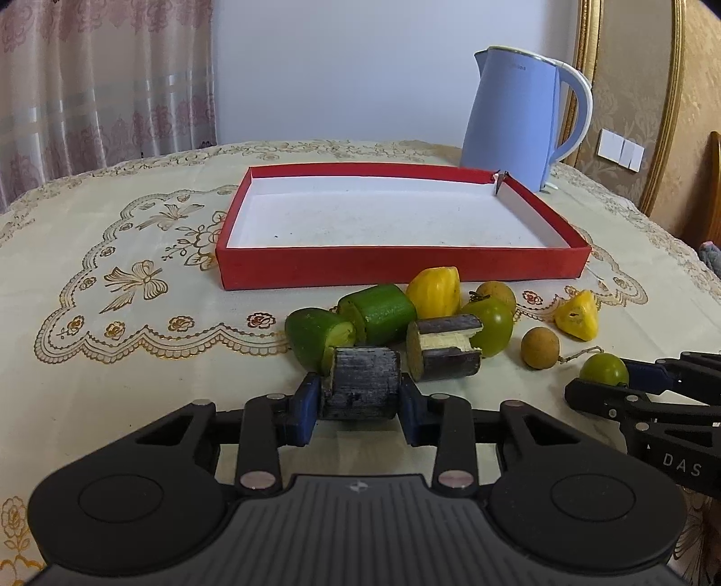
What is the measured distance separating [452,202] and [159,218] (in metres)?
0.335

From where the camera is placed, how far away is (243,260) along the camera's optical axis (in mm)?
213

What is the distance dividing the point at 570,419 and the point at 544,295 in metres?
0.126

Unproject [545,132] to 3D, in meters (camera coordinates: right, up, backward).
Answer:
(0.296, 0.265, -0.426)

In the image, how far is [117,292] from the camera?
0.216m

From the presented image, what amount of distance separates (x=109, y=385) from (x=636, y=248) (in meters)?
0.616

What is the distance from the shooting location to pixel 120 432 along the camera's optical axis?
0.132 metres

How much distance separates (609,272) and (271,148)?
1.777ft

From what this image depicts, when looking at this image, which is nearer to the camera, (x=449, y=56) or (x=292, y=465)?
(x=292, y=465)

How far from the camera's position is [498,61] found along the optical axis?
387 mm

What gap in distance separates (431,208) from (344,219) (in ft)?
0.343

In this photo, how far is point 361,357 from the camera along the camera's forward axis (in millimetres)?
145

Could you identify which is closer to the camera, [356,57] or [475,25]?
[475,25]

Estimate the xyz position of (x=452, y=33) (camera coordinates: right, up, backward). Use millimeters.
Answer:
(295, 838, -784)

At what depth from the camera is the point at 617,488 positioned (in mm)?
46

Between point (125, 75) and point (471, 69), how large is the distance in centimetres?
107.4

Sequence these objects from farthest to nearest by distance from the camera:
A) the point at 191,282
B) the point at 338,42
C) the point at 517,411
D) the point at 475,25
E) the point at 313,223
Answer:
1. the point at 338,42
2. the point at 475,25
3. the point at 313,223
4. the point at 191,282
5. the point at 517,411

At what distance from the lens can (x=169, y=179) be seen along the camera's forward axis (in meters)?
0.407

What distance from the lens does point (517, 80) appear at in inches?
15.12

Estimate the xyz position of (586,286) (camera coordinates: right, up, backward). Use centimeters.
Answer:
(22.2, 1.4, -27.4)

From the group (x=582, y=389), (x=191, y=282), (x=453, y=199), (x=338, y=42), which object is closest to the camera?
(x=582, y=389)

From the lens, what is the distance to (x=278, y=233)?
0.295 metres

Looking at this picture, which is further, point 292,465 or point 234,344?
point 234,344
